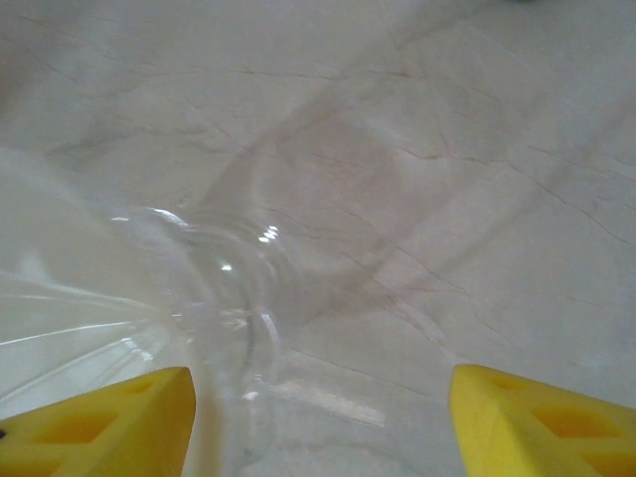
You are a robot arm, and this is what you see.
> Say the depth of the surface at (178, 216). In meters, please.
about 0.249 meters
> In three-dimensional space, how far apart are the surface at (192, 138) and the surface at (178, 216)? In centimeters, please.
about 5.0 centimeters
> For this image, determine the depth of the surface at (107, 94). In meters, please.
about 0.248 meters
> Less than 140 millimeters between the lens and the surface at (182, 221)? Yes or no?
no
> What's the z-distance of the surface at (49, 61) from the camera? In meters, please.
about 0.249 meters
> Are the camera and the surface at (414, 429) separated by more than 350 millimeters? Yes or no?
no
